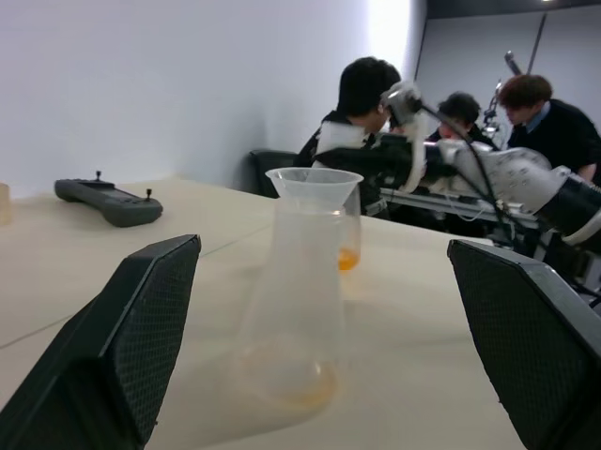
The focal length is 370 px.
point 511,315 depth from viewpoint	0.073 m
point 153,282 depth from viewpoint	0.070 m
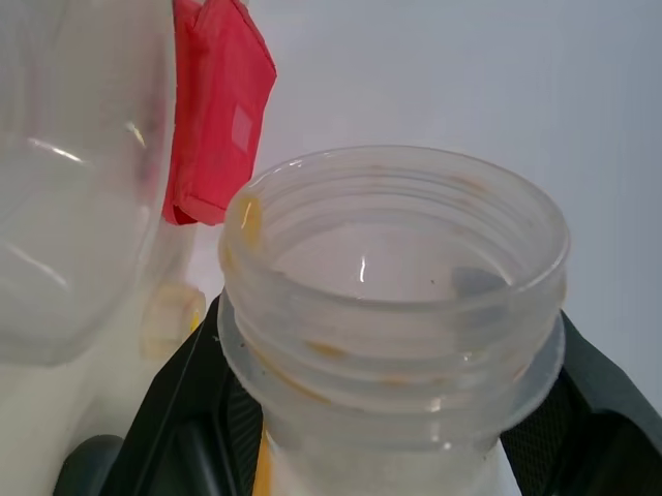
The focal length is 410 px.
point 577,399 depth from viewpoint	0.063 m
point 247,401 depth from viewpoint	0.068 m
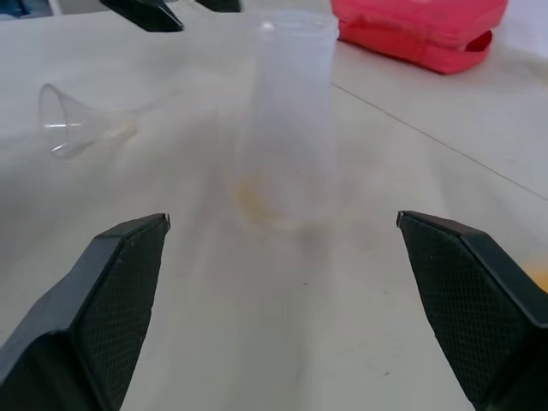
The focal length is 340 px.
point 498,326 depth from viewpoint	0.061 m
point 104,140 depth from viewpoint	0.335 m
